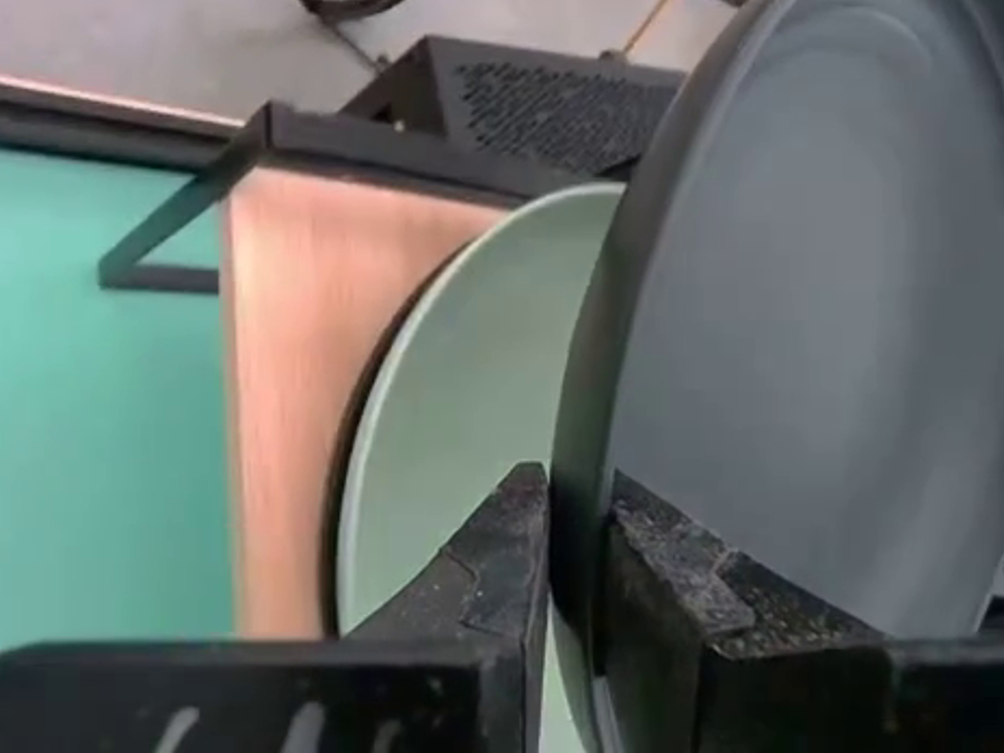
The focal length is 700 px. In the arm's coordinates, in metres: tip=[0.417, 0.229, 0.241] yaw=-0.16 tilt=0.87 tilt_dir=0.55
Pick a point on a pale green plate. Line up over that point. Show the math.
Pale green plate: pixel (451, 407)
Where the gripper would land: (311, 490)
Gap right in the picture: about 0.040 m
Gap up in the picture: about 0.024 m
Picture right, in the arm's axes = (cos(yaw), sin(yaw)) = (cos(-0.16), sin(-0.16)) = (0.987, -0.159)
Picture up, in the arm's axes = (-sin(yaw), cos(yaw)) = (0.159, 0.987)
Move = gap right * picture right + gap up * picture up = 0.040 * (0.987, -0.159) + 0.024 * (0.159, 0.987) = (0.043, 0.017) m
Goal = tip + move = (0.417, 0.229) + (0.043, 0.017) = (0.460, 0.246) m
Length of the move = sqrt(0.043^2 + 0.017^2) = 0.046 m
Lined up before moving (within 0.02 m)? 0.046 >= 0.02, so no
